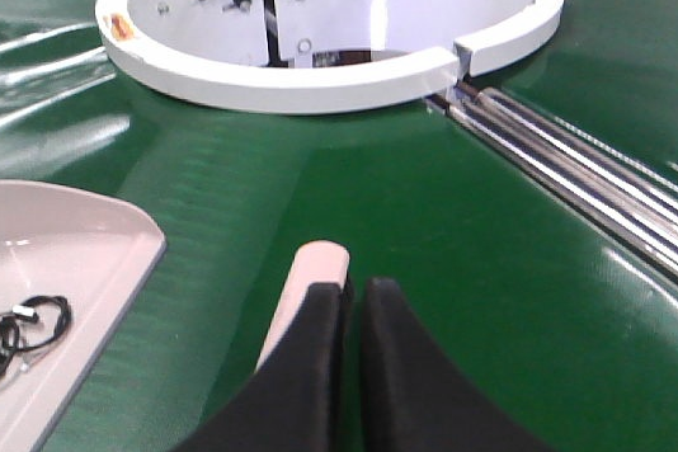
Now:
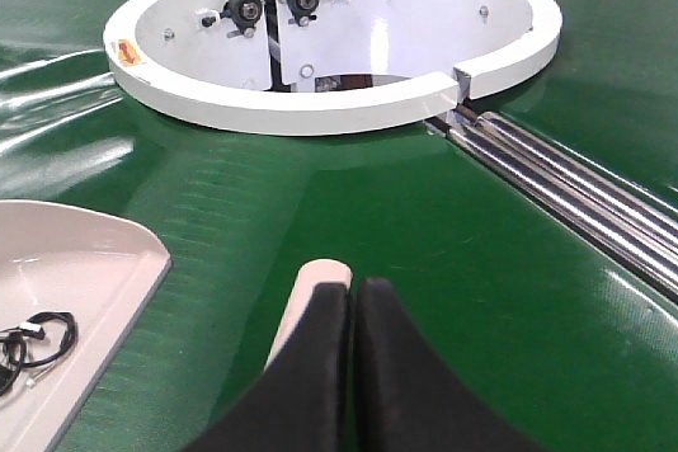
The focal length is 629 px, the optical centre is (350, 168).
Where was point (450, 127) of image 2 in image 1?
[449, 104]
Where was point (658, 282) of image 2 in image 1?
[659, 263]
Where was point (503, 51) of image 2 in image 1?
[504, 26]
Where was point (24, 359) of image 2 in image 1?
[18, 344]
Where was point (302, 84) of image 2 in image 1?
[300, 59]
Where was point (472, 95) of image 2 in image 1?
[473, 71]
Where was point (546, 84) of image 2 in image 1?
[548, 59]
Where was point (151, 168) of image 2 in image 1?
[146, 147]
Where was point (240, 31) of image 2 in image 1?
[236, 4]
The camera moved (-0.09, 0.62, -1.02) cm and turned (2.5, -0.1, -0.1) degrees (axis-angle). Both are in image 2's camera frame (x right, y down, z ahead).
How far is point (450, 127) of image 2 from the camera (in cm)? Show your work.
Same point in image 1: (449, 104)
Lens distortion: small
With the camera's turn undone = (449, 104) rotated by (-2.5, 0.1, 0.1) degrees = (450, 132)
Parallax in y = 132 - 127 = 5 px, too small to triangulate
Depth ≈ 70.4 cm
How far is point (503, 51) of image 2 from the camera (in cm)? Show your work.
Same point in image 1: (504, 26)
Lens distortion: small
With the camera's turn undone = (504, 26) rotated by (-2.5, 0.1, 0.1) degrees = (504, 55)
Parallax in y = 55 - 51 = 4 px, too small to triangulate
Depth ≈ 77.3 cm
